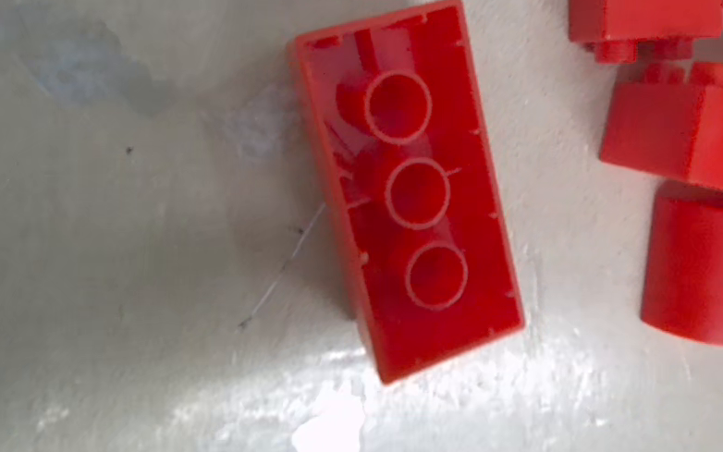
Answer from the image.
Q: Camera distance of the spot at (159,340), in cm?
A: 13.8 centimeters
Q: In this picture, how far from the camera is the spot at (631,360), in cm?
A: 16.5 centimeters
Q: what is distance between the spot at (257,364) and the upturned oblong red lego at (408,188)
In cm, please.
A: 5.2 centimeters
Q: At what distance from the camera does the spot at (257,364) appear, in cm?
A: 14.4 centimeters
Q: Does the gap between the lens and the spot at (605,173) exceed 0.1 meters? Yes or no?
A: yes
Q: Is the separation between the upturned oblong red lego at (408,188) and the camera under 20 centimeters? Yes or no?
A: yes
